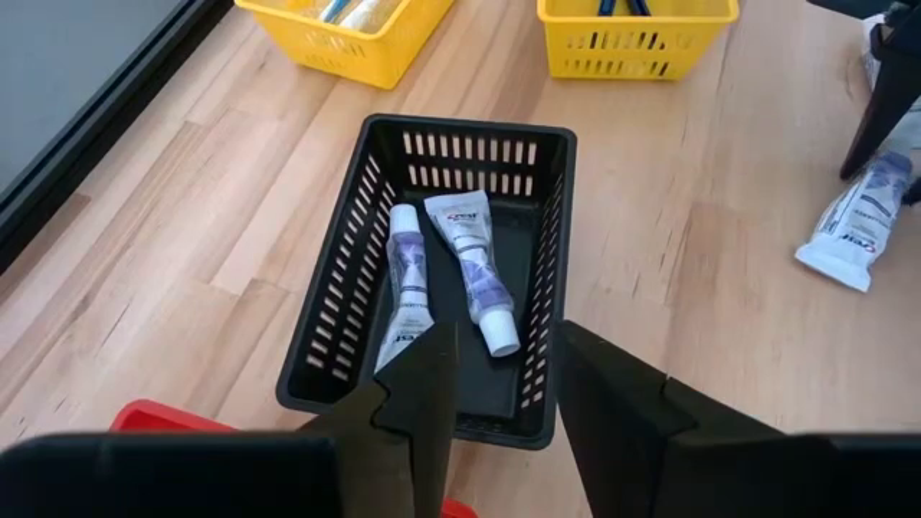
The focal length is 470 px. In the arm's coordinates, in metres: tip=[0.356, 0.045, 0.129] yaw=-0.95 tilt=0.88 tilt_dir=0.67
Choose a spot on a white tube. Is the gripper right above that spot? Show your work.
White tube: at (458, 210)
Going straight down, the gripper lands at: (504, 427)
Error right in the image ≈ -0.021 m
Error up in the image ≈ 0.121 m
Image right, in the arm's axes = (cos(yaw), sin(yaw)) = (cos(-0.95), sin(-0.95)) = (0.582, -0.813)
Image up, in the arm's axes = (-sin(yaw), cos(yaw)) = (0.813, 0.582)
Move = error right · image right + error up · image up = -0.021 · (0.582, -0.813) + 0.121 · (0.813, 0.582) = (0.086, 0.087) m
Target = tip + move = (0.356, 0.045) + (0.086, 0.087) = (0.442, 0.132) m
Distance to move = √(0.086² + 0.087²) = 0.122 m
Lined up (within 0.02 m)? 0.122 ≥ 0.02, so no
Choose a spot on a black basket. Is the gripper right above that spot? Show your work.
Black basket: at (420, 157)
Going straight down, the gripper lands at: (504, 427)
Error right in the image ≈ -0.040 m
Error up in the image ≈ 0.147 m
Image right, in the arm's axes = (cos(yaw), sin(yaw)) = (cos(-0.95), sin(-0.95)) = (0.582, -0.813)
Image up, in the arm's axes = (-sin(yaw), cos(yaw)) = (0.813, 0.582)
Move = error right · image right + error up · image up = -0.040 · (0.582, -0.813) + 0.147 · (0.813, 0.582) = (0.096, 0.118) m
Target = tip + move = (0.356, 0.045) + (0.096, 0.118) = (0.452, 0.163) m
Distance to move = √(0.096² + 0.118²) = 0.152 m
Lined up (within 0.02 m)? 0.152 ≥ 0.02, so no
